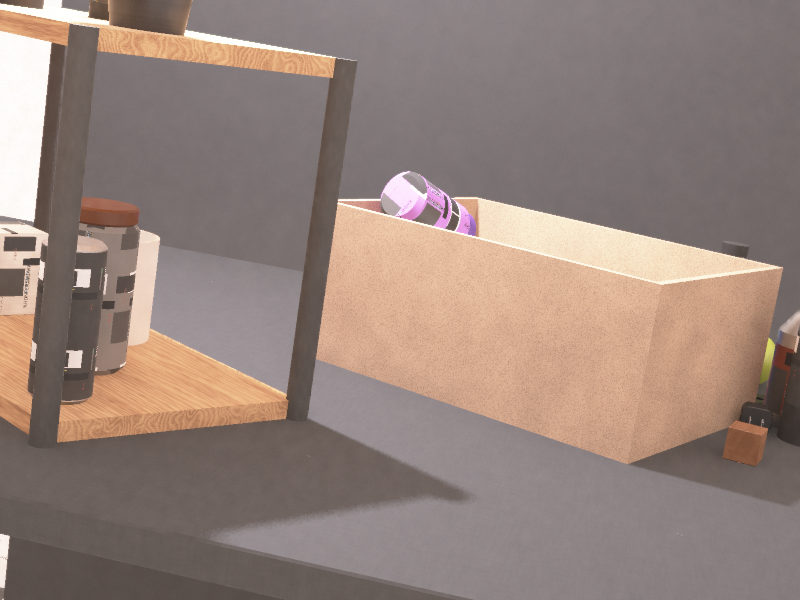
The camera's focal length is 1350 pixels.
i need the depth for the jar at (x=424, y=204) 1.45 m
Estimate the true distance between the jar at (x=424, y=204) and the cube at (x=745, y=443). 0.42 m
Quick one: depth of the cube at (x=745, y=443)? 1.30 m
